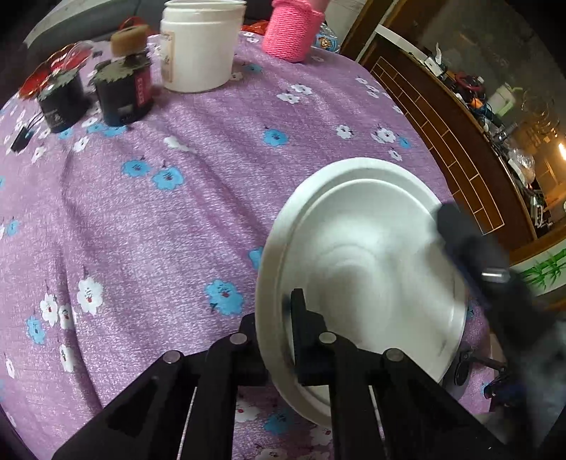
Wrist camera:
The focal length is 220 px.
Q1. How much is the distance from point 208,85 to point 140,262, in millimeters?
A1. 188

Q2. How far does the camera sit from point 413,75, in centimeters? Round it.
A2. 62

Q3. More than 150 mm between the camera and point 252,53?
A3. Yes

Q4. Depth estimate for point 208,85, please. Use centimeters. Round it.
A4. 18

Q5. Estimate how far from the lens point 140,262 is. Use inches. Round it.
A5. 4

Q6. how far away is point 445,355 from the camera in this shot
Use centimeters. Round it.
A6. 10

